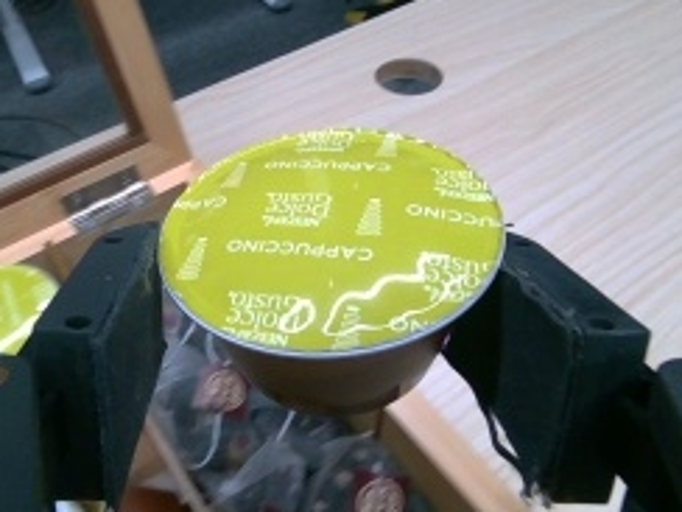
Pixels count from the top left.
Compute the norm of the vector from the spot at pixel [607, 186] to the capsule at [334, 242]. Approx. 34.1 centimetres
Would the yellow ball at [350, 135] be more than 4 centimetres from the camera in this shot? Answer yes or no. Not in this picture
